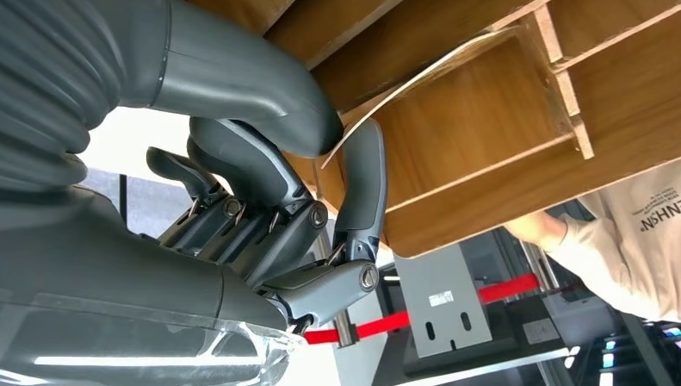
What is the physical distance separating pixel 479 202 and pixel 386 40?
0.277 ft

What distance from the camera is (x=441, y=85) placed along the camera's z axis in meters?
0.157

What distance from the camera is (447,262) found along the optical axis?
3.459 ft

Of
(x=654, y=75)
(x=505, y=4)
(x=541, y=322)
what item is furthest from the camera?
(x=541, y=322)

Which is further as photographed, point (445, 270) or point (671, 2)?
point (445, 270)

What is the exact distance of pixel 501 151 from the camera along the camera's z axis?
0.138 meters

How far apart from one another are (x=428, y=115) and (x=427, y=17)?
0.164ft

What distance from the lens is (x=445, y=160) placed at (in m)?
0.149

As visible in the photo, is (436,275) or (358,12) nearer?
(358,12)

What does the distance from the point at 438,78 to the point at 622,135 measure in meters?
0.073

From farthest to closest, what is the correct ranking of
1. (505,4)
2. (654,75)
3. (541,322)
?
(541,322) → (654,75) → (505,4)

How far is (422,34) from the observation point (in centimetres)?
11.3

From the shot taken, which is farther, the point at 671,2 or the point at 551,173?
the point at 551,173

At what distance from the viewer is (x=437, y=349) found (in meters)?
0.952

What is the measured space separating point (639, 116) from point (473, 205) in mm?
69

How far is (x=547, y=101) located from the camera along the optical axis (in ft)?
0.436

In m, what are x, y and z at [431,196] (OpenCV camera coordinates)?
(0.044, 0.002, 0.178)

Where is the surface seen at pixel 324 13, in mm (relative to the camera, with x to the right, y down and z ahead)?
(-5, -54, 111)

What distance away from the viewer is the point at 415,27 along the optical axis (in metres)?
0.115

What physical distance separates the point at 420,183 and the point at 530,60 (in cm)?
6.1

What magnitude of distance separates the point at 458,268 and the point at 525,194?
0.939 meters

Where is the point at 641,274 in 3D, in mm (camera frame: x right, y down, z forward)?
(575, 155, 702)

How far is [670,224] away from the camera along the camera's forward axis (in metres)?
0.688
